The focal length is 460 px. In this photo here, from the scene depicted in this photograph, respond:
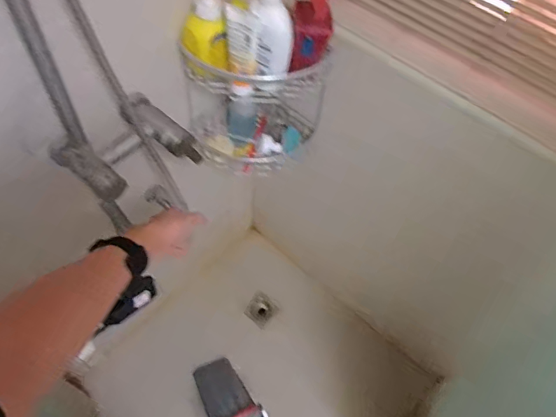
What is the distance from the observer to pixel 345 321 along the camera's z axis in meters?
1.54

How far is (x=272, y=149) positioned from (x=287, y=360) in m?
0.81

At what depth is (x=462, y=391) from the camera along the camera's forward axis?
1.28 metres

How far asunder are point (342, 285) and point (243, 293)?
1.106ft

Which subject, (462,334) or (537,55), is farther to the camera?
(462,334)

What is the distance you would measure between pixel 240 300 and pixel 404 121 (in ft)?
2.57

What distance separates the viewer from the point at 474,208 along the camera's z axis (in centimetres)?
137.9

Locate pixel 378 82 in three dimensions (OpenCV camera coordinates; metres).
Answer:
(0.302, -0.378, 1.372)

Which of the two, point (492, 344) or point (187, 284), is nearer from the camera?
point (492, 344)

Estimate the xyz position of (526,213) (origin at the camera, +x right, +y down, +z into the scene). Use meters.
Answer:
(0.697, 0.015, 1.284)

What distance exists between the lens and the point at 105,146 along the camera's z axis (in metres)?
0.81

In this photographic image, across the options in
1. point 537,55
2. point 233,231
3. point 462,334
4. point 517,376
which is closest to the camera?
point 537,55

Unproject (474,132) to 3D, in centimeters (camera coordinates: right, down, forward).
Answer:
(57.6, -22.3, 134.3)

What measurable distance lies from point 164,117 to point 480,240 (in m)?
1.01

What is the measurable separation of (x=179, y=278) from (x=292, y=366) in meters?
0.48

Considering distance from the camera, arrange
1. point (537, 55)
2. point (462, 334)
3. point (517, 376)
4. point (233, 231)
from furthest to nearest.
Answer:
point (233, 231), point (462, 334), point (517, 376), point (537, 55)

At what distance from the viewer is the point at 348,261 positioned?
5.096 feet

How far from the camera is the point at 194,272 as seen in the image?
57.63 inches

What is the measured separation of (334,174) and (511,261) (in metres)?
0.58

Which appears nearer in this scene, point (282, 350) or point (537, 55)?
point (537, 55)

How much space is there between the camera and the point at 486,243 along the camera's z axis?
53.52 inches

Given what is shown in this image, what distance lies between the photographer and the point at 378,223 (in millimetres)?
1525

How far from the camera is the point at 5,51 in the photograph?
2.634 feet
